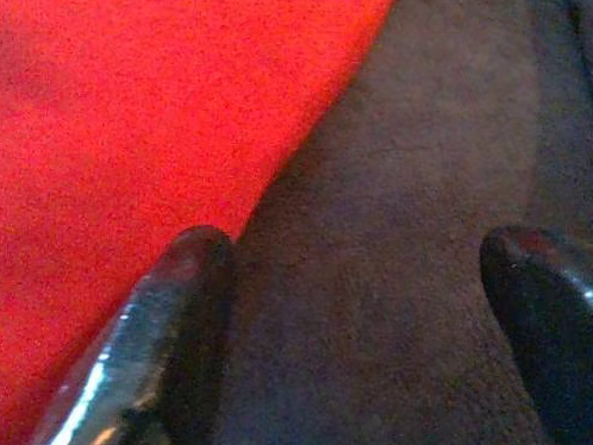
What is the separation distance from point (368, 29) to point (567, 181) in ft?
0.310

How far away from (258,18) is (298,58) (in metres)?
0.016

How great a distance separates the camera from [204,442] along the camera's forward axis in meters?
0.069

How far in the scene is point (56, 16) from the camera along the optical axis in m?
0.109

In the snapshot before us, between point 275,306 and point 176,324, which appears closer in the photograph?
point 176,324

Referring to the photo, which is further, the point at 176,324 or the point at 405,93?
the point at 405,93

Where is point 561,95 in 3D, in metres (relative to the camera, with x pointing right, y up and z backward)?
(0.110, 0.053, -0.197)

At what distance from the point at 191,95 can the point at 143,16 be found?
23 mm

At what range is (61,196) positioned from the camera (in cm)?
9.8

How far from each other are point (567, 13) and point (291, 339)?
21.2cm

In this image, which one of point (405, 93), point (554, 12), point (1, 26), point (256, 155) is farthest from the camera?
point (554, 12)

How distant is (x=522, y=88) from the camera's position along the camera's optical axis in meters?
0.199

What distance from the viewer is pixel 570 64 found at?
0.687 ft

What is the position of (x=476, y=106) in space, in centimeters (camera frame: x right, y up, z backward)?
(7.3, 4.7, -19.2)

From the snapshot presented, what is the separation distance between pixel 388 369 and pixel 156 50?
113 mm

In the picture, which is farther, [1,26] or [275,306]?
[275,306]

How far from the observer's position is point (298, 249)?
0.534ft

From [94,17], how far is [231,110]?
37 mm

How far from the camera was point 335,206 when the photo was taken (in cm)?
16.8

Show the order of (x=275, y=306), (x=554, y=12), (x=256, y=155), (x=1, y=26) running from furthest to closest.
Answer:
(x=554, y=12) > (x=275, y=306) > (x=256, y=155) > (x=1, y=26)

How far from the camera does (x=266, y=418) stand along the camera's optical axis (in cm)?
14.7

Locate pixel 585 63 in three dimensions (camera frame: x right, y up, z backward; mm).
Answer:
(132, 73, -216)

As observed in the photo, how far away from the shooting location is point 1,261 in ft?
0.299
